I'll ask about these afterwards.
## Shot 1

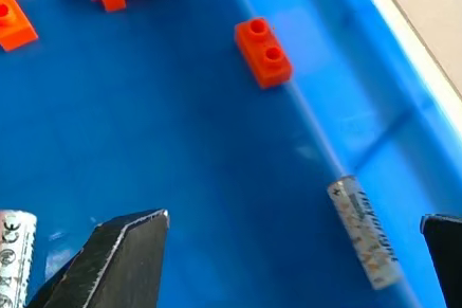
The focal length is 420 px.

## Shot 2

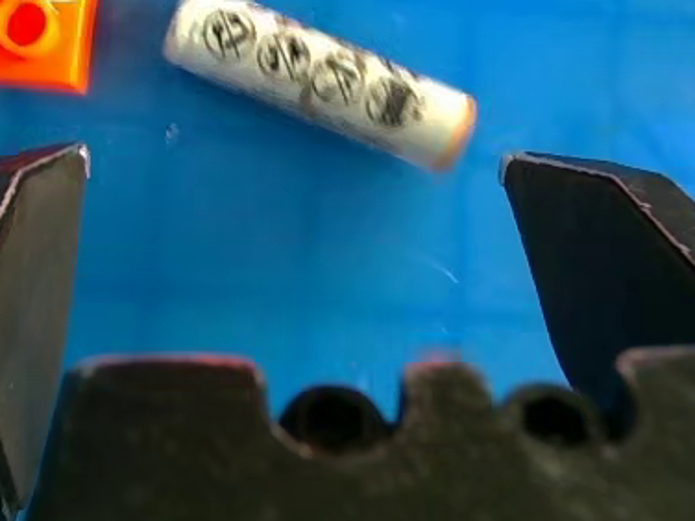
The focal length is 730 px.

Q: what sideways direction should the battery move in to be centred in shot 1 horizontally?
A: left
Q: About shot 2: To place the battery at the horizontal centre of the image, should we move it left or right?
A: right
